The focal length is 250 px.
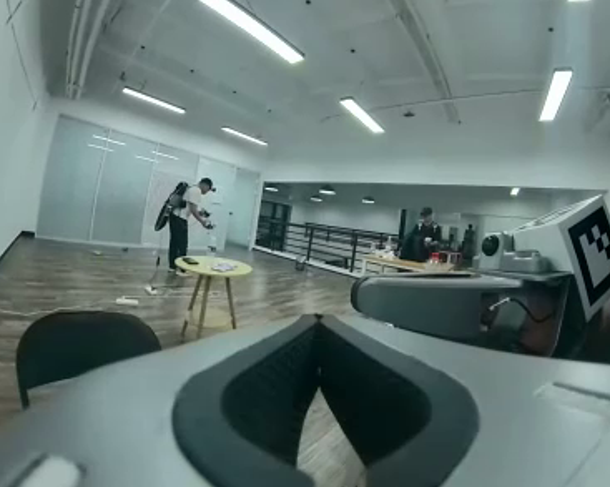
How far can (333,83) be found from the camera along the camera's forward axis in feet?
12.021

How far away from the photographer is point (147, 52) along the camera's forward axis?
316.1cm

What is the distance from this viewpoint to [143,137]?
14.197 ft

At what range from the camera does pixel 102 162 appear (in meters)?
3.894

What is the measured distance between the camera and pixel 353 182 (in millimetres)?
5008

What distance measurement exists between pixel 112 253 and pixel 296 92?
4.454 metres

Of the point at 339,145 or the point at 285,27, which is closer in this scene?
the point at 285,27

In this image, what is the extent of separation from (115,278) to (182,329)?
5.414 ft

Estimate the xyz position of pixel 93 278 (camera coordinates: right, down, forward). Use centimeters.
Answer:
(-264.4, 54.7, 272.8)

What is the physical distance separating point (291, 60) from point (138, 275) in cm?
343.5

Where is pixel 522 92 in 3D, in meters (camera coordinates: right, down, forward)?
(3.138, -2.017, 2.444)

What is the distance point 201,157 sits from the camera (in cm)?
522.7

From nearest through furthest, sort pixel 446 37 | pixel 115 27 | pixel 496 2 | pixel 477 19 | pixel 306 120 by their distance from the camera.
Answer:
pixel 496 2 < pixel 477 19 < pixel 446 37 < pixel 115 27 < pixel 306 120

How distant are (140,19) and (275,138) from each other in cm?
381.9

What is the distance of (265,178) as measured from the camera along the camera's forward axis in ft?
19.326

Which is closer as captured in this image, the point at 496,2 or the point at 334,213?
the point at 496,2

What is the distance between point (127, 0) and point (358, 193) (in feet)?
17.115

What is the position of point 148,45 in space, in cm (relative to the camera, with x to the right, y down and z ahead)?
(-267.0, -311.6, 298.3)

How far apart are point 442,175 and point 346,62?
274.8 cm

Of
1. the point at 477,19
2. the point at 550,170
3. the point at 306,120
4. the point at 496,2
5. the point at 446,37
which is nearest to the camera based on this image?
the point at 496,2

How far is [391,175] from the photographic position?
4679 millimetres

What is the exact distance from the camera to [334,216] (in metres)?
5.416

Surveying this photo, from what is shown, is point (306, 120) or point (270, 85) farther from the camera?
point (306, 120)
